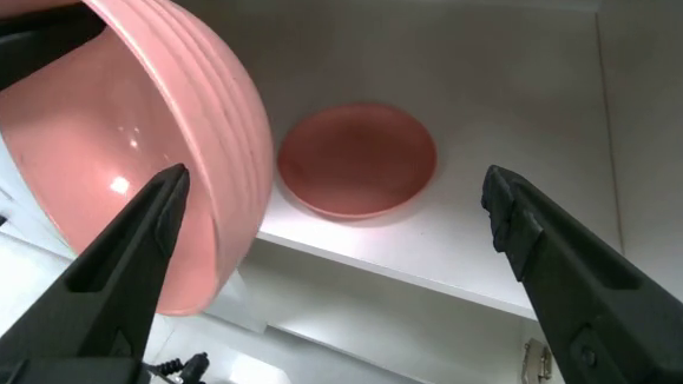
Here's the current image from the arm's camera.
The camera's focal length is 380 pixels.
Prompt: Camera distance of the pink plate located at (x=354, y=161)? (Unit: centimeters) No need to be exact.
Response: 38 cm

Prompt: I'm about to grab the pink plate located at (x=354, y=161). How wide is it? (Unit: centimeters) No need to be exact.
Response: 15 cm

